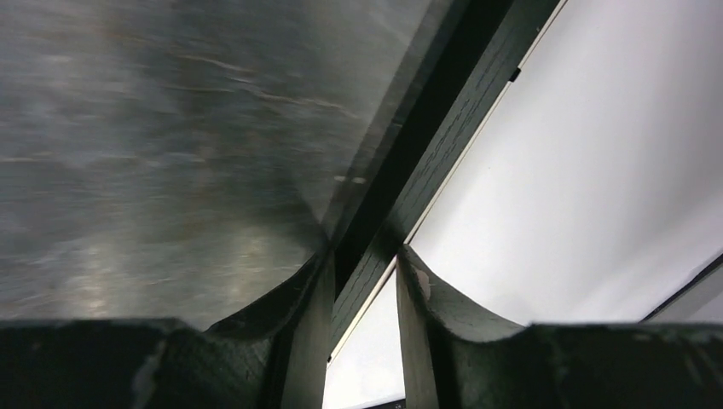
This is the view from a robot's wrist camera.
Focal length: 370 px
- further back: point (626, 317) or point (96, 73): point (626, 317)
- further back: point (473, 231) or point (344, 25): point (473, 231)
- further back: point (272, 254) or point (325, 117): point (272, 254)
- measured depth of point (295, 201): 126 millimeters
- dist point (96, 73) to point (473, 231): 161 millimeters
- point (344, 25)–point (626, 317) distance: 459 millimeters
